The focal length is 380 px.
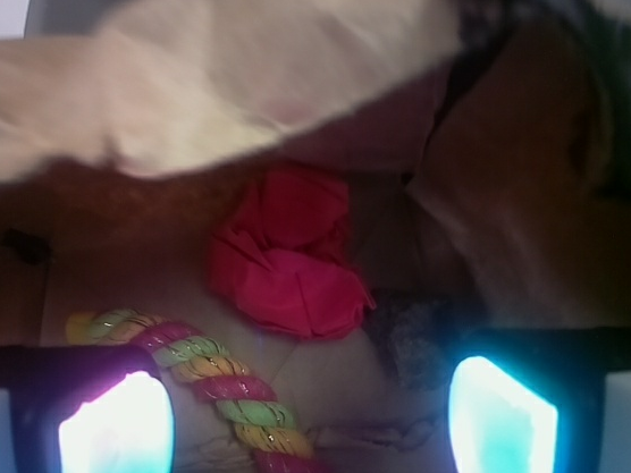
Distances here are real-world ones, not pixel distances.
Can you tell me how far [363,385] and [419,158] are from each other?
0.086 m

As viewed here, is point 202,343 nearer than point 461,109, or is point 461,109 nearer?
point 461,109

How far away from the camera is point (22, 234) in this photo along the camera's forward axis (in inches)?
5.19

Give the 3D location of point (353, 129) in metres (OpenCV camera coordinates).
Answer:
(0.011, -0.030, 0.108)

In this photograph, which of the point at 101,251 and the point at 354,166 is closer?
the point at 354,166

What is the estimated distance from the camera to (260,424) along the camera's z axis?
12.1 cm

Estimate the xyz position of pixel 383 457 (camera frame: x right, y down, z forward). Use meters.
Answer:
(0.025, 0.082, 0.138)

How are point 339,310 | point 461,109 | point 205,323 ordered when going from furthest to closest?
1. point 205,323
2. point 339,310
3. point 461,109

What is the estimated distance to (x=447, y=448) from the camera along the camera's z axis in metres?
0.139

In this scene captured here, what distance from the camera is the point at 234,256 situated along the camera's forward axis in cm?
11.6

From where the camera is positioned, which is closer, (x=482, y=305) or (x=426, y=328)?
(x=426, y=328)

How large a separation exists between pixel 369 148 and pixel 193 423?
0.115 meters

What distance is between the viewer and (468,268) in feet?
0.471

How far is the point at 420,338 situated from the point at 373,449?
0.179ft

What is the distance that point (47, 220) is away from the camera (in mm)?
136

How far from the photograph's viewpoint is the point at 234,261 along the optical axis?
0.116 metres

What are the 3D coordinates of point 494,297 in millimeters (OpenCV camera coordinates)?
(64, 22, 136)

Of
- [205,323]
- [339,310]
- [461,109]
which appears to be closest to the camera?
[461,109]

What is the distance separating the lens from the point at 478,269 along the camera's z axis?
0.138 m

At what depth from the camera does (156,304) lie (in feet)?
0.481

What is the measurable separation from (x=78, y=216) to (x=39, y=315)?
0.146 ft

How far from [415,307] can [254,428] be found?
6.5 centimetres
